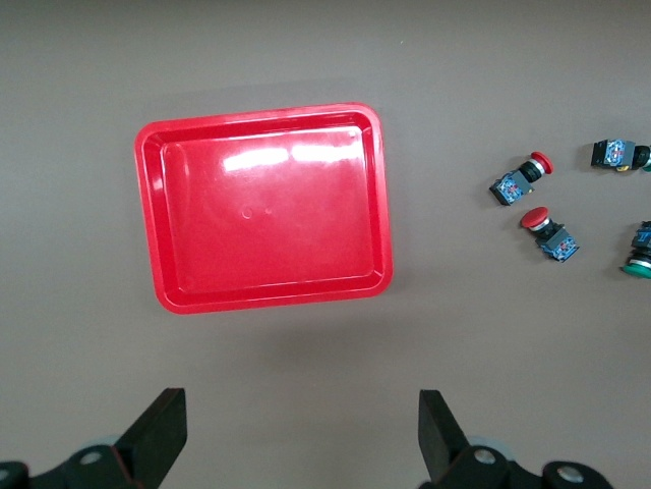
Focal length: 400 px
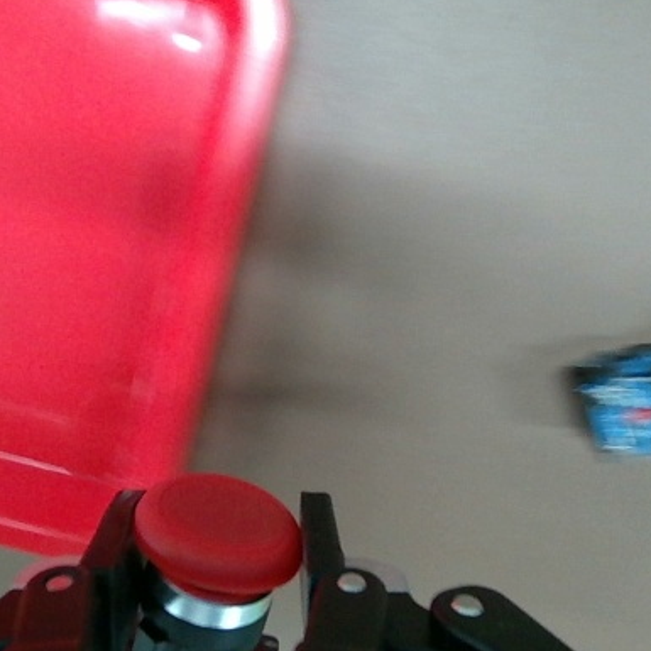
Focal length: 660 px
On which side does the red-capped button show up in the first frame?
right
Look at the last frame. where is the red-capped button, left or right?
left
